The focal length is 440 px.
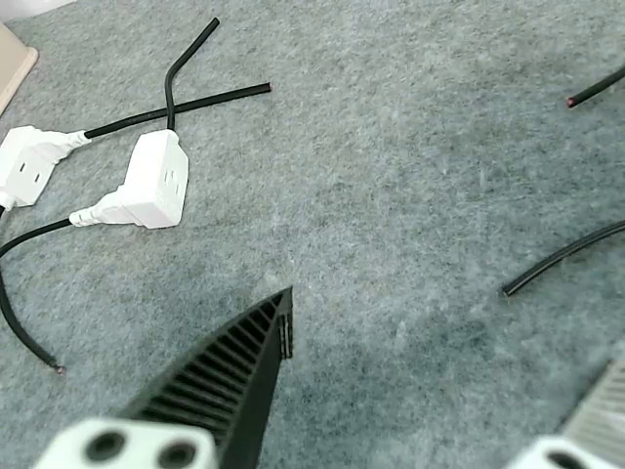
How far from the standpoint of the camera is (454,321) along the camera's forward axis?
0.537ft

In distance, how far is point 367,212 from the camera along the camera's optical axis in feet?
0.655

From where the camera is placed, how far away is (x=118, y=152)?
0.286 metres

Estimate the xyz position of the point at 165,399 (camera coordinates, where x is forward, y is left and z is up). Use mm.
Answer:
(86, 28, -32)

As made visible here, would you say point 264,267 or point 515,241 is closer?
point 515,241

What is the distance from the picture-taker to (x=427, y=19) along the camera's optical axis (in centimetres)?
24.9

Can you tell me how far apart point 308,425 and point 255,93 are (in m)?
0.190

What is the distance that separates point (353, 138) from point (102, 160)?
170 mm

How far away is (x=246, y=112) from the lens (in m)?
0.262

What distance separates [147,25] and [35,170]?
0.496 feet

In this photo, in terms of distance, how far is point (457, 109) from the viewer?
211 millimetres

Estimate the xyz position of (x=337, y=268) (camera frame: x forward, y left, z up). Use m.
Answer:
(0.191, -0.011, -0.014)

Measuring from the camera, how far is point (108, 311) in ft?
0.734

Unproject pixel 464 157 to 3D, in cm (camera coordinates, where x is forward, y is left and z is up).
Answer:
(19.7, -6.8, 3.4)

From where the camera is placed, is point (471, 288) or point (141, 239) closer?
point (471, 288)

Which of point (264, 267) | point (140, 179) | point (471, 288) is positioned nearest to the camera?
point (471, 288)

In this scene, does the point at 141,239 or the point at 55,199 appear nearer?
the point at 141,239

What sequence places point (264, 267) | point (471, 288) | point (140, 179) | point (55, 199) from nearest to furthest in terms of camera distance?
point (471, 288), point (264, 267), point (140, 179), point (55, 199)

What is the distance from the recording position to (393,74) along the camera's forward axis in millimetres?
236

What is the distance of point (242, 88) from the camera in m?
0.275

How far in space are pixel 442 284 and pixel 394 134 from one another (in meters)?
0.082

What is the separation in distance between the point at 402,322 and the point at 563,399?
57 millimetres

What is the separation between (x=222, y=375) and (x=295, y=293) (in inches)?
3.81
